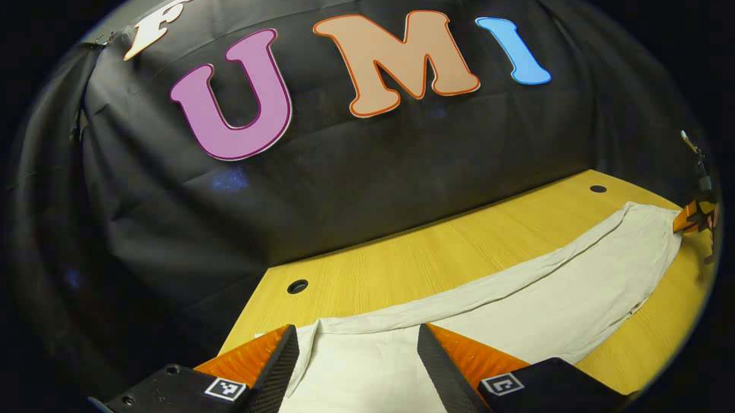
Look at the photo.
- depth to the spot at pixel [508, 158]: 21.1 in
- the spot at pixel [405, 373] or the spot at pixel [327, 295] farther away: the spot at pixel [327, 295]
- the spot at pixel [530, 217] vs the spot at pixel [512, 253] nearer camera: the spot at pixel [512, 253]
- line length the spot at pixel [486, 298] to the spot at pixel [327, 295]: 11.9 in
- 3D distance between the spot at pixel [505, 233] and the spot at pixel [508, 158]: 9.1 in
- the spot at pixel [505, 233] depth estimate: 17.8 in
